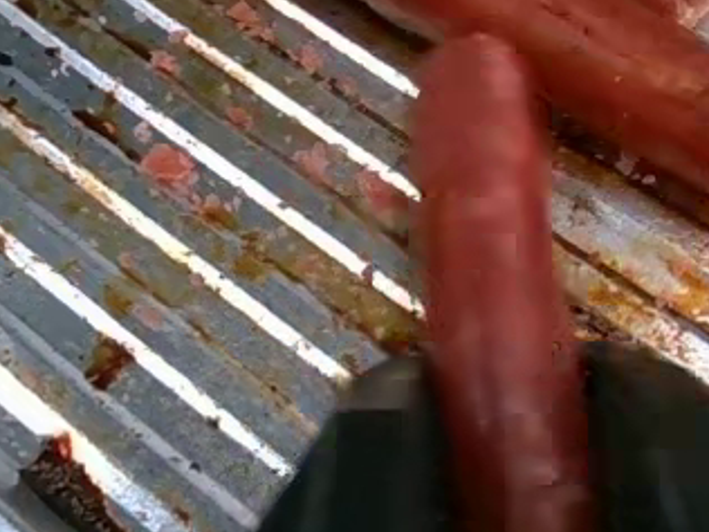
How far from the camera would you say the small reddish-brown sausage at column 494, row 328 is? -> I'd estimate 8.8 cm.
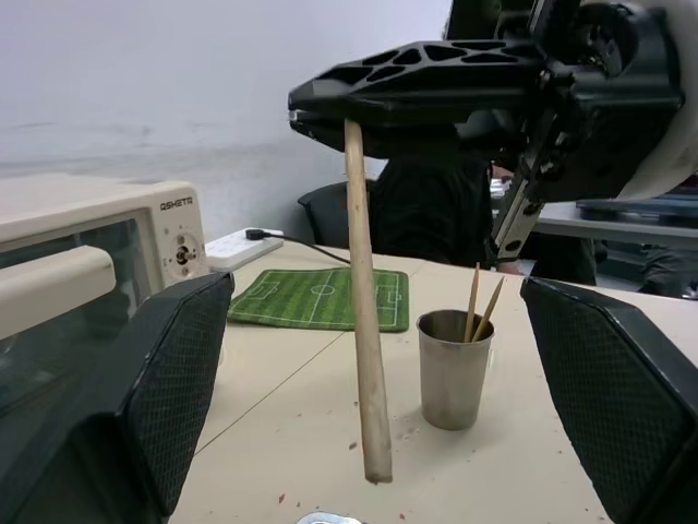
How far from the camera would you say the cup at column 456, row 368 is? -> I'd estimate 33.0 cm.
